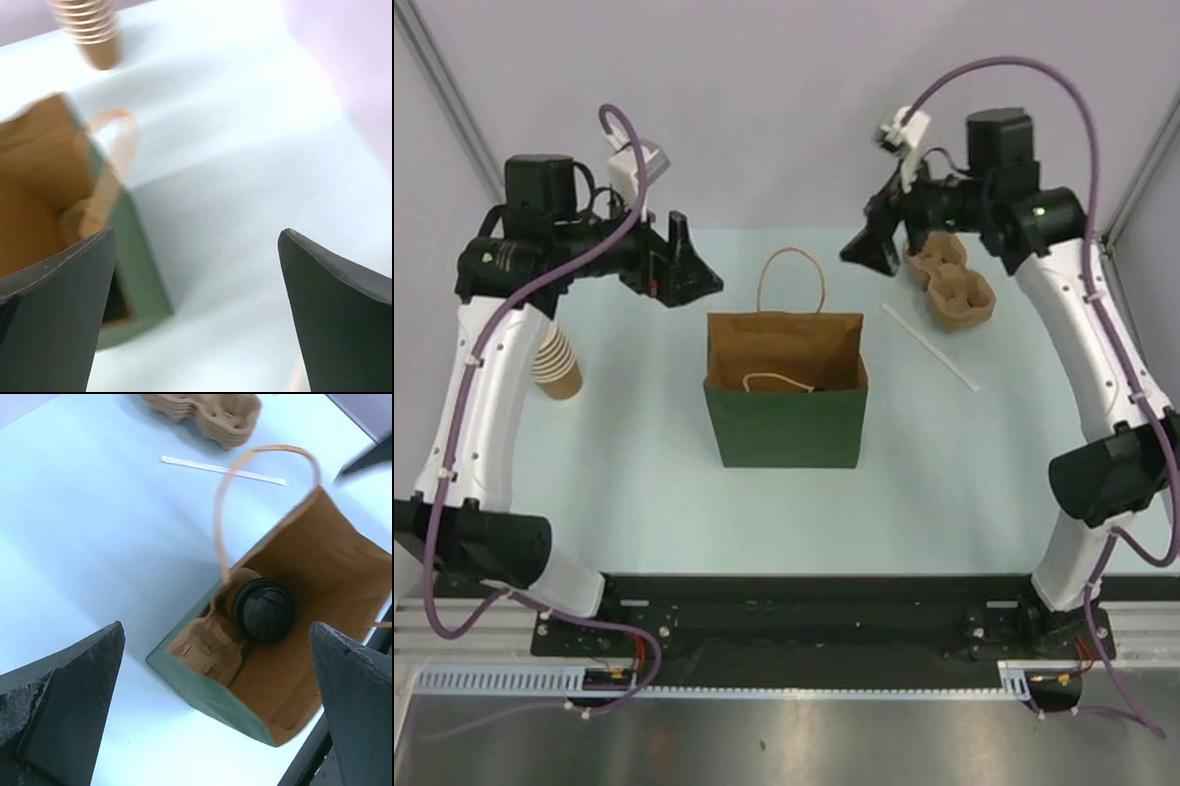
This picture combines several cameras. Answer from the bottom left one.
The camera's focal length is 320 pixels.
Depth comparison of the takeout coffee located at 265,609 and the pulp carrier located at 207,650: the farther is the pulp carrier.
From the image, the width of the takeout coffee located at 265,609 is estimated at 3.4 inches.
